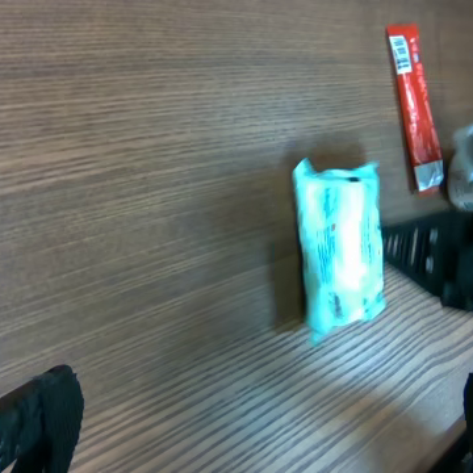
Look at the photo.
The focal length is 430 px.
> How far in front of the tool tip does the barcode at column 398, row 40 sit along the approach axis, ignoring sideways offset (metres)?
Still 0.341 metres.
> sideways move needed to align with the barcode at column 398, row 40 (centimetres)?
That's 10.8 centimetres right.
